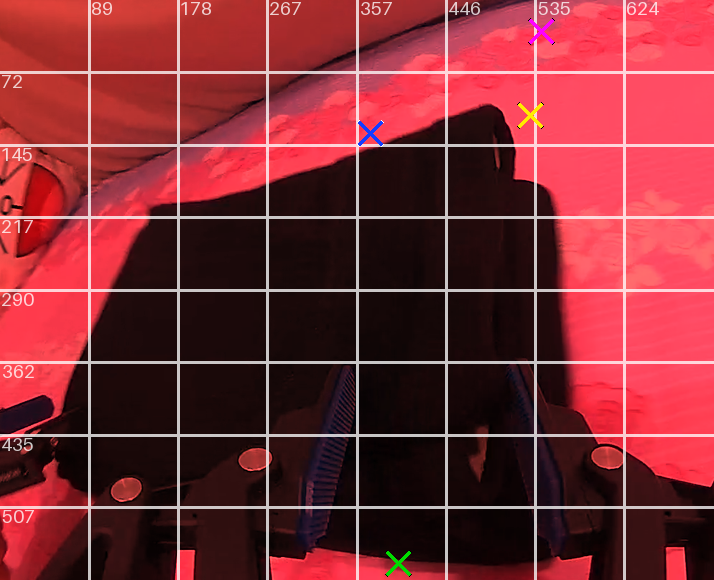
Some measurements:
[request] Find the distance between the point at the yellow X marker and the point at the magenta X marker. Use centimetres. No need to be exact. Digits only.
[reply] 16
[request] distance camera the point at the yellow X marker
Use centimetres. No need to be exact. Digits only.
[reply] 28
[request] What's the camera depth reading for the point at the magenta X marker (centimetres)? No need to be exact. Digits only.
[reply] 35
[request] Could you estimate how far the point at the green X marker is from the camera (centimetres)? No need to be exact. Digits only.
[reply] 14
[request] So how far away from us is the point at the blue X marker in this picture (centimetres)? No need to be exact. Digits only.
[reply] 37
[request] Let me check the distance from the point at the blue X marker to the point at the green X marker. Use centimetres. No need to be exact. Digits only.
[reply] 33
